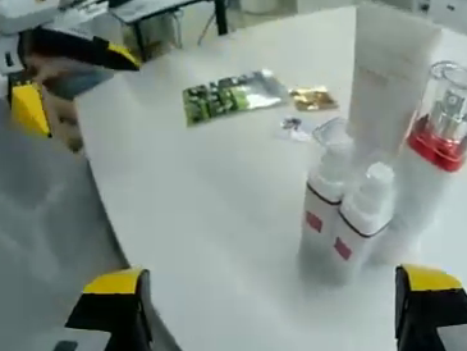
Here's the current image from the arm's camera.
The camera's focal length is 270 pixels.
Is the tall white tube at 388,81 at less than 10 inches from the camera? Yes.
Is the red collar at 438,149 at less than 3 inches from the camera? No.
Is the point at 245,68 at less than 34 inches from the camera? Yes.
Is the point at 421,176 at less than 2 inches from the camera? No.
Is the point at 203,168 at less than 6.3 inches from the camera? No.
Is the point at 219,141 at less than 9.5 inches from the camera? No.
